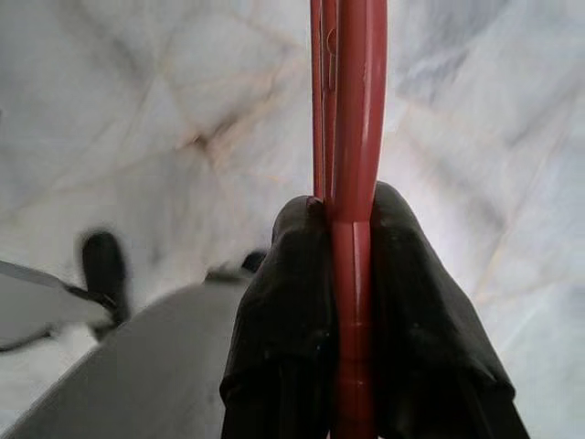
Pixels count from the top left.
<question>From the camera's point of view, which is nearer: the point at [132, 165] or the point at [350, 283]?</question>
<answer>The point at [350, 283].</answer>
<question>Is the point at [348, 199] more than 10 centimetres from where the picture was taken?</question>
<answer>No.</answer>
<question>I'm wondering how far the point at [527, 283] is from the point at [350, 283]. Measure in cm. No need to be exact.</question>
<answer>Approx. 70 centimetres.</answer>
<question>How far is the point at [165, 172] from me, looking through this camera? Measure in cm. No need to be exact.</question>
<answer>Approx. 62 centimetres.</answer>
